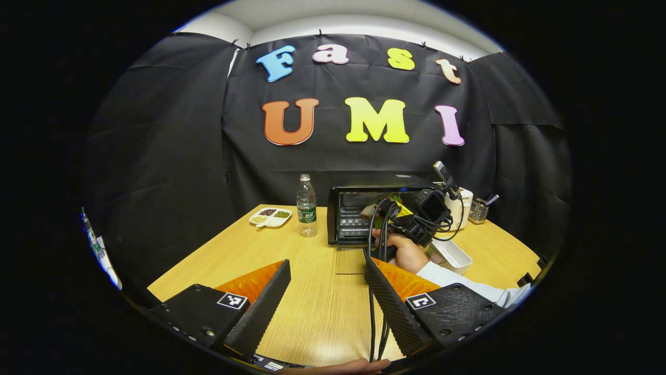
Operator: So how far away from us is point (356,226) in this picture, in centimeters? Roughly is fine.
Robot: 49 cm.
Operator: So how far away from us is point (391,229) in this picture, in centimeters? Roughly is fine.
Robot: 30 cm.
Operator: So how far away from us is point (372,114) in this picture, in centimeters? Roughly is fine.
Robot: 80 cm.
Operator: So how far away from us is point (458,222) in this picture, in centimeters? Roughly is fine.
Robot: 44 cm.
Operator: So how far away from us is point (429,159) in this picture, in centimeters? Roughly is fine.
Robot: 81 cm.
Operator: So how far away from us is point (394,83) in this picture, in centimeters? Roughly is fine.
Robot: 75 cm.
